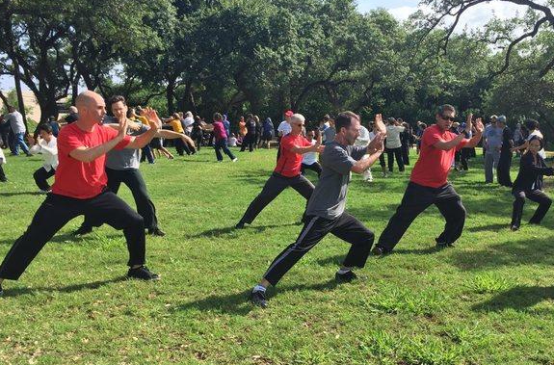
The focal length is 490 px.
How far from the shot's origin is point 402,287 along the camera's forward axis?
17.9 feet

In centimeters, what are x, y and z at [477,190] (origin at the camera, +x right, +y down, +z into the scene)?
(516, 20, 1271)

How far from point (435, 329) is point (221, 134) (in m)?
14.3

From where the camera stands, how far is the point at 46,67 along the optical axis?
29448mm

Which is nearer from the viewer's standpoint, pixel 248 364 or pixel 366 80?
pixel 248 364

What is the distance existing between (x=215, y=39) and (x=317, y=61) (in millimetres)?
9423

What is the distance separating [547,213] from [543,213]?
1288mm

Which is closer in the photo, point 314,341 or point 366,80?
point 314,341

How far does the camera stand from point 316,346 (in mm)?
4134

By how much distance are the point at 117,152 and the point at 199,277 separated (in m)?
2.33

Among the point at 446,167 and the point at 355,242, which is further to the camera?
the point at 446,167

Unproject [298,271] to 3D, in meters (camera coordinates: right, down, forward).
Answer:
(0.26, 1.07, 5.92)

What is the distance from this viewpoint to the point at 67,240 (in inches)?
279

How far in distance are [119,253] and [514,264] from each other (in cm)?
513

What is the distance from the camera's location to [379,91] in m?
41.1

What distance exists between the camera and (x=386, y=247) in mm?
6632

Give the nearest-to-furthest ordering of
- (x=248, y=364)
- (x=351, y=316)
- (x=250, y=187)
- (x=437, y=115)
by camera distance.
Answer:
1. (x=248, y=364)
2. (x=351, y=316)
3. (x=437, y=115)
4. (x=250, y=187)

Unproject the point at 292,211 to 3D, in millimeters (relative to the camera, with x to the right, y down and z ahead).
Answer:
(294, 553, 9399)

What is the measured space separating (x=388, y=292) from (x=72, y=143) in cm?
354

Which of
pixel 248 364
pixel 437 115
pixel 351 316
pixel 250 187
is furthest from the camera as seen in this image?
pixel 250 187

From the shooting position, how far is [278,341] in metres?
4.21

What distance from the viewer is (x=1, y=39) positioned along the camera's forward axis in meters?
26.4

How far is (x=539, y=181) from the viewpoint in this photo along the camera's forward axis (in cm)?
844
